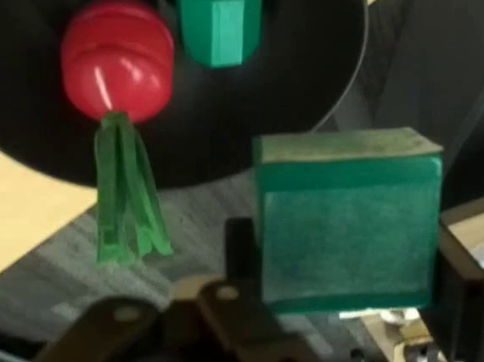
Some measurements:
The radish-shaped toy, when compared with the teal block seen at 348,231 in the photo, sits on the left.
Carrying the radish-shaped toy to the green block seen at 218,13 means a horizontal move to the right in the frame.
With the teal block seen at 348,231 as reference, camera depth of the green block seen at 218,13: farther.
